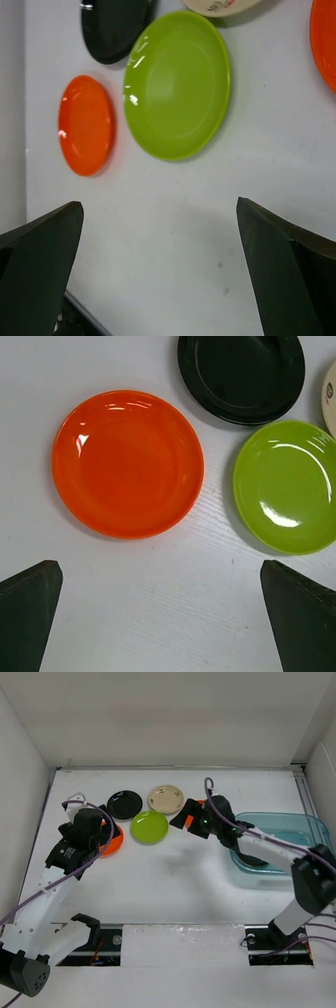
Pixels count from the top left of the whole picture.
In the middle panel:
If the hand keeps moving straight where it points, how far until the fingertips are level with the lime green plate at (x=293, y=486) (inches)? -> Around 7.9 in to go.
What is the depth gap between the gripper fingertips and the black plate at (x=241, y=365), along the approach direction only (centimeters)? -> 30.2 cm or so.
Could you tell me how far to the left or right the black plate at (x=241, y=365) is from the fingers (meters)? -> My estimate is 0.085 m to the right.
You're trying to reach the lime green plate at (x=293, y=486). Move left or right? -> Right, as far as I can tell.
